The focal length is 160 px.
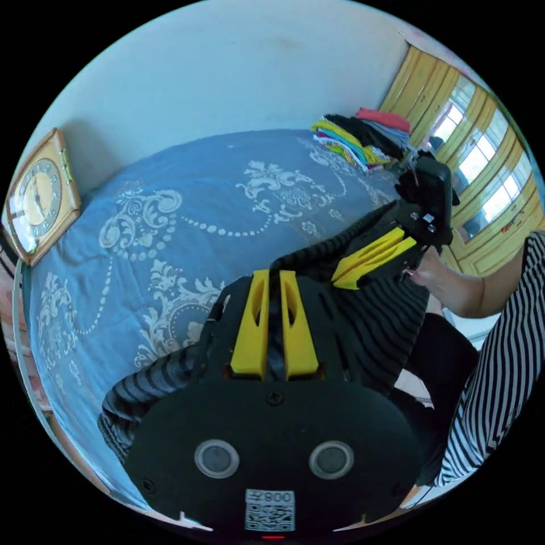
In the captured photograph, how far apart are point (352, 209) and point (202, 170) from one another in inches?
22.28

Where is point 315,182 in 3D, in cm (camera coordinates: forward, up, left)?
(54.5, 37.2, -15.4)

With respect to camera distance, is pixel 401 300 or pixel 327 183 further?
pixel 327 183

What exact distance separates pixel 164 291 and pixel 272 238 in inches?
11.33

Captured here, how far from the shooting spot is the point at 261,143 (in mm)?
602

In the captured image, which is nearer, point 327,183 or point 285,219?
point 285,219

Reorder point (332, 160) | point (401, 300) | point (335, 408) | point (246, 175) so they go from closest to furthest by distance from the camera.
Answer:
1. point (335, 408)
2. point (401, 300)
3. point (246, 175)
4. point (332, 160)

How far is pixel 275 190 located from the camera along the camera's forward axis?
0.476 meters

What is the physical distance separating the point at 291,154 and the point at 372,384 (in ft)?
2.853

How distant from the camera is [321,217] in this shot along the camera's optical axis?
1.539 feet

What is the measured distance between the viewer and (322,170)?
1.975ft

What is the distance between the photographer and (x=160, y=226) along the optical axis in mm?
350

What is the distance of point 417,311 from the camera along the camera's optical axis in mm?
323

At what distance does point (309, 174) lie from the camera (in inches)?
22.07

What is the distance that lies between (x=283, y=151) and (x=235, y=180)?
0.341 meters

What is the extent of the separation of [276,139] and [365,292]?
2.757 feet

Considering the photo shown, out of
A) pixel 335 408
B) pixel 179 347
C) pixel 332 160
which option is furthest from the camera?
pixel 332 160

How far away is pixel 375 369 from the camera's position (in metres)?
0.265

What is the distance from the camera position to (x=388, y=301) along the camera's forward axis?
0.339 meters

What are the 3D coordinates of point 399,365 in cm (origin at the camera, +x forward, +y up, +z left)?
(26.4, -19.7, -28.1)

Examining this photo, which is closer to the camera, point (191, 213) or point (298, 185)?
point (191, 213)

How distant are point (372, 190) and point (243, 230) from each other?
69.2 centimetres

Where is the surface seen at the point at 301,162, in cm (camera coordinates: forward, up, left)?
(58.9, 50.8, -11.5)
